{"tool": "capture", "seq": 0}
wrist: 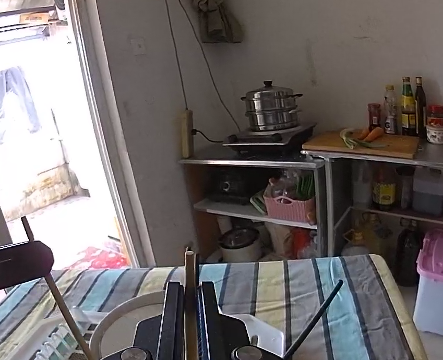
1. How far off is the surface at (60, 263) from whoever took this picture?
It's roughly 2.06 metres from the lens.
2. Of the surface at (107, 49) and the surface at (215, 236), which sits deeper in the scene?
I think the surface at (215, 236).
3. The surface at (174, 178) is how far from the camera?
Around 1.60 metres.
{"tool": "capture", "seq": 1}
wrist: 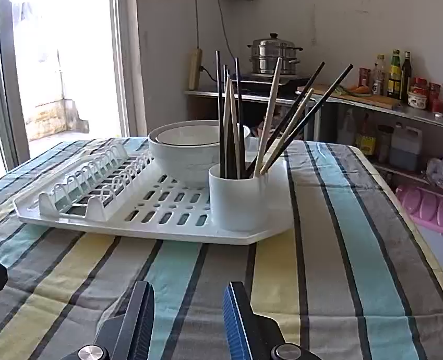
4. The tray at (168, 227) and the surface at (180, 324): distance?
The distance is about 0.14 metres.
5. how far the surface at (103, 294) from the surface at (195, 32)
Approximately 1.68 metres.
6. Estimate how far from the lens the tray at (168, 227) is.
Depth: 0.37 metres.
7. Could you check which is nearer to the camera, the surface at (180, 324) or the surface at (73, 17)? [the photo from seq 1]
The surface at (180, 324) is nearer.
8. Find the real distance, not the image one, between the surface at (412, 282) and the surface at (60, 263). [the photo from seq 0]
Around 2.24 metres.
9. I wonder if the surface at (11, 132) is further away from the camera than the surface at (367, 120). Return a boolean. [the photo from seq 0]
True
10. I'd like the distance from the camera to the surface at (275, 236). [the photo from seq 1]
That's 0.37 metres.
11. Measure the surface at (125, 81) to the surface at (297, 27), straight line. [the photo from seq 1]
approx 1.03 metres
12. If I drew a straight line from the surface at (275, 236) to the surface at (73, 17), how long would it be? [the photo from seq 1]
The distance is about 3.05 metres.
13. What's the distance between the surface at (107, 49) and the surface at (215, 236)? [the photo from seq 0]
Best guess: 1.16 metres.
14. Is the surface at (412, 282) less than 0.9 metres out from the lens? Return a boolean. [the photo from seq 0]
False
